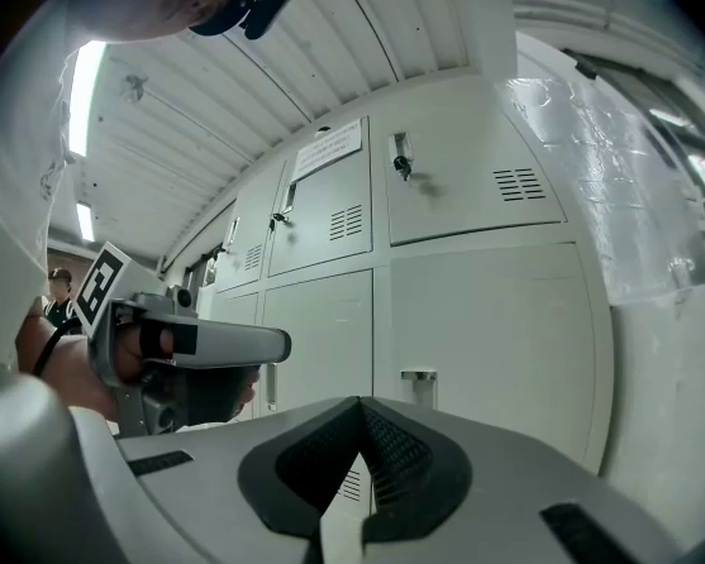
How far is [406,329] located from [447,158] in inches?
11.47

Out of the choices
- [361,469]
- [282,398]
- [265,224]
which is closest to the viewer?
[361,469]

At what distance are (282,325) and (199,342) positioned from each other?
26.5 centimetres

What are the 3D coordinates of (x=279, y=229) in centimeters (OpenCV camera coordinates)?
(-17.9, -13.1, 45.5)

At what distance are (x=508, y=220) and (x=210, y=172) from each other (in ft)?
8.095

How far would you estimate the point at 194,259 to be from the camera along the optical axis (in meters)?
2.945

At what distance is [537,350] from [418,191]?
27.8 cm

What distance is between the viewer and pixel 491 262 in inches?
8.11

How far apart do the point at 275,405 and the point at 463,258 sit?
41.1 cm

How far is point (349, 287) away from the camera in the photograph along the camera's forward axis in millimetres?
302

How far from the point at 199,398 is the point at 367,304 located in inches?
9.01

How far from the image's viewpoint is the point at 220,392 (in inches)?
4.93

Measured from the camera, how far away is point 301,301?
1.139ft

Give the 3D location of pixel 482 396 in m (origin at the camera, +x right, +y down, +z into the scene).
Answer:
(0.147, 0.126, 0.165)

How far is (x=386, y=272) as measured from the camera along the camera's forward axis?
0.278 meters

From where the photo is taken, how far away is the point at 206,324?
0.105 m

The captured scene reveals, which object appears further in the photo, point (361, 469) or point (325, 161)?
point (325, 161)

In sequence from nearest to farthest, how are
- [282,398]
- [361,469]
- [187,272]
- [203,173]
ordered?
1. [361,469]
2. [282,398]
3. [203,173]
4. [187,272]

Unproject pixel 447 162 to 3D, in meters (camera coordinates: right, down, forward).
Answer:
(0.155, -0.205, 0.278)

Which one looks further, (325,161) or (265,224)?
(265,224)

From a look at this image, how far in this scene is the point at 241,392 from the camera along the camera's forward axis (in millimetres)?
136

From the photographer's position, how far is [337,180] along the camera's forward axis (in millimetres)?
399

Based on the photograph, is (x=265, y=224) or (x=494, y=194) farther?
(x=265, y=224)
